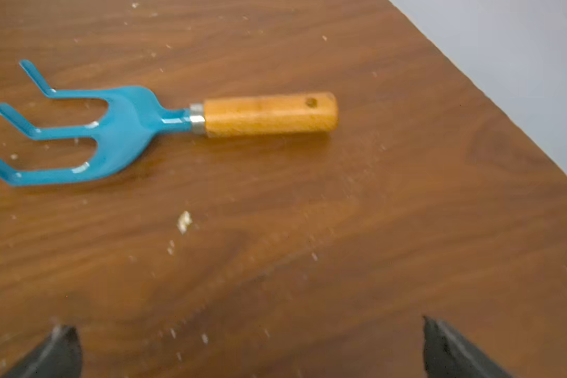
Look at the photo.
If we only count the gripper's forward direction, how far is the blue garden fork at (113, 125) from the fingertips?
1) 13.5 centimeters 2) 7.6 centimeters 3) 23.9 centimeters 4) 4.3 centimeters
1
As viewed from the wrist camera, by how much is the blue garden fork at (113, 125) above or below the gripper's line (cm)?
0.2 centimeters up
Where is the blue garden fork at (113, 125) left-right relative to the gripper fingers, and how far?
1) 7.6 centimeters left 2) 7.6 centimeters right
1
